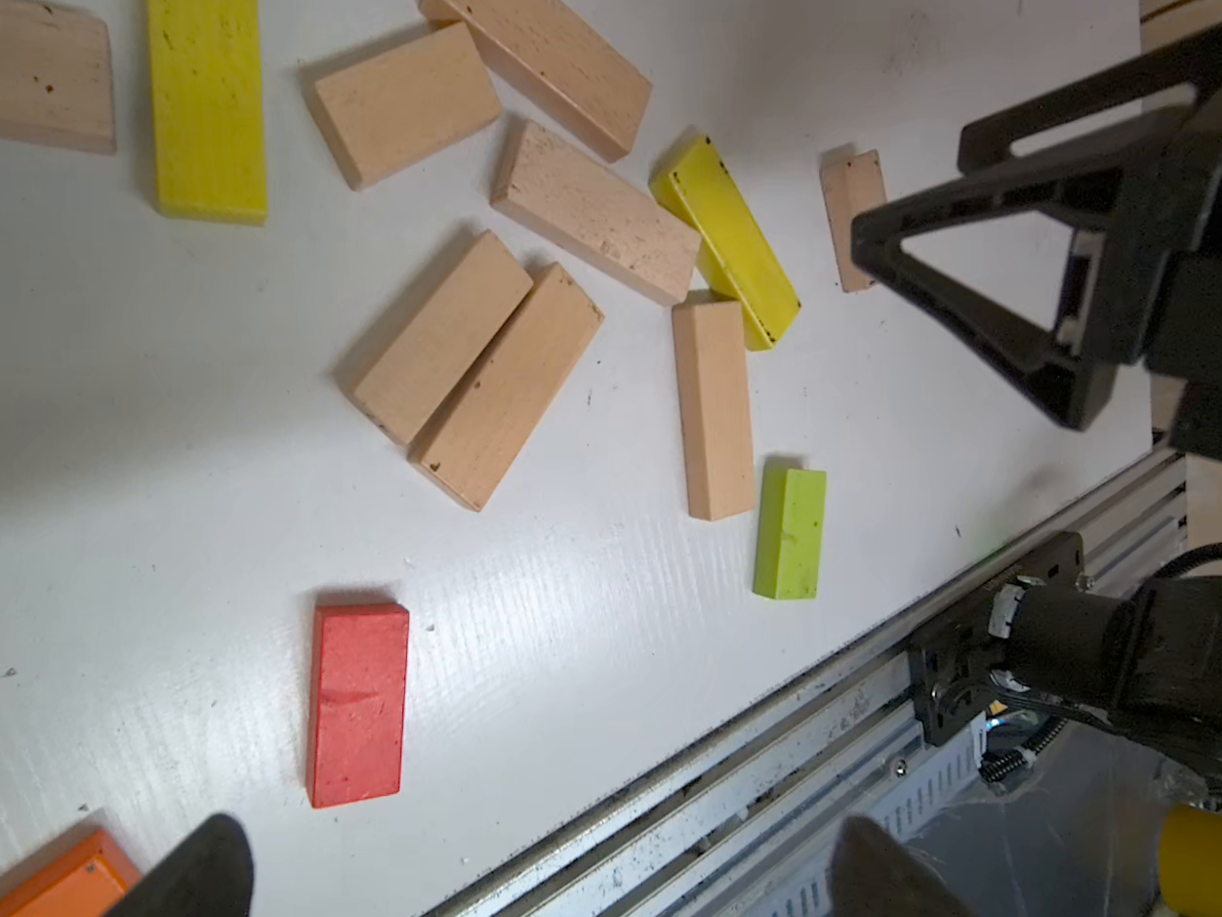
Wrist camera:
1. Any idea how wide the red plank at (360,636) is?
3 cm
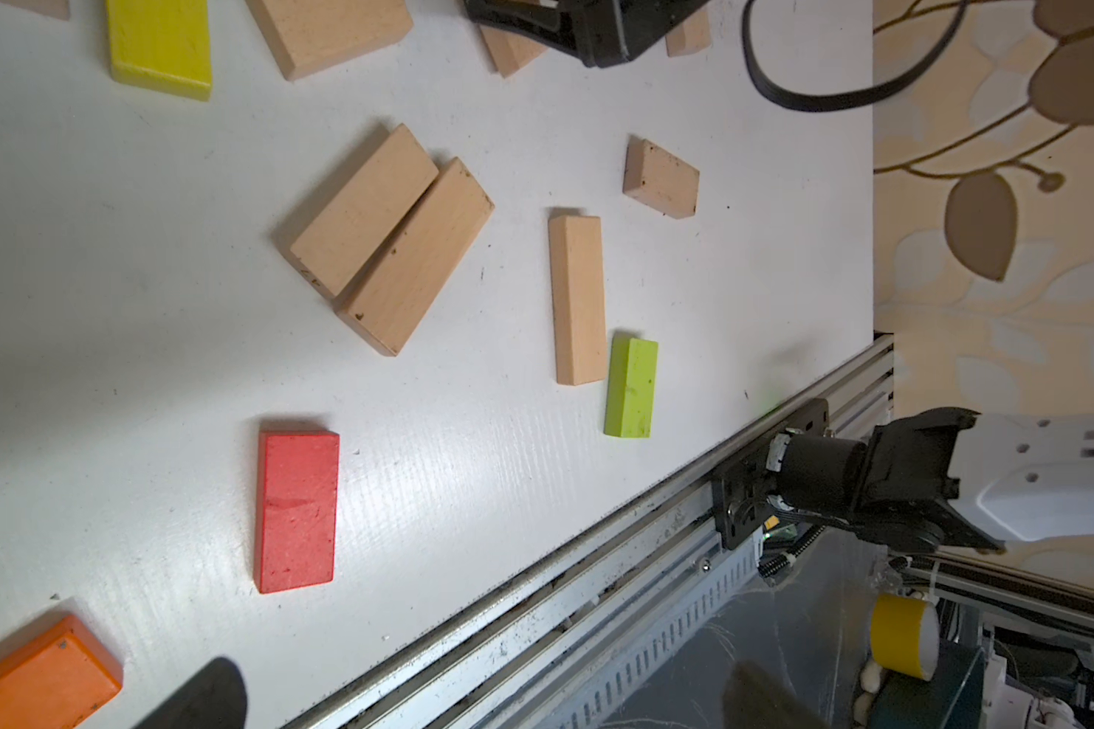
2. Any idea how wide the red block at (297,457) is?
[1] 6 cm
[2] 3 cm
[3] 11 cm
2
